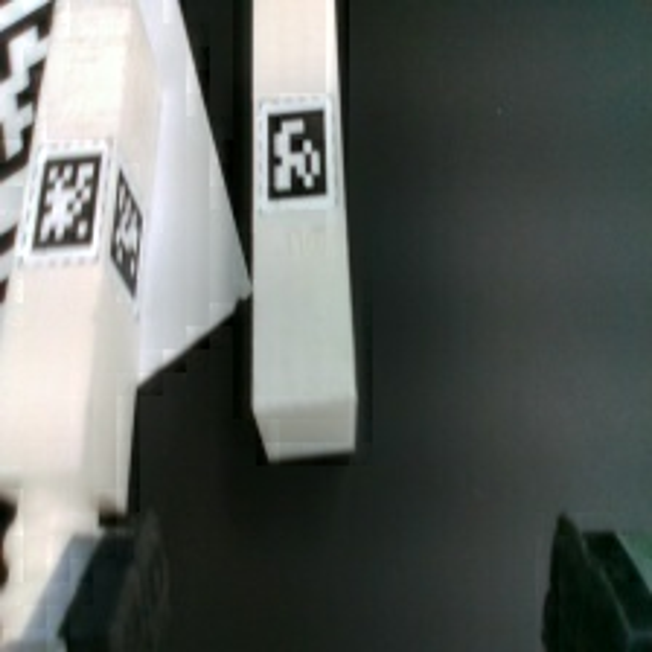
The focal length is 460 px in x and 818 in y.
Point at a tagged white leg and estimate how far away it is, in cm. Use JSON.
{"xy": [307, 263], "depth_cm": 14.6}
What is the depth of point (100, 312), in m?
0.144
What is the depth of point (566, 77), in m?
0.198
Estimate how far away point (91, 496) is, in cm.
13.9
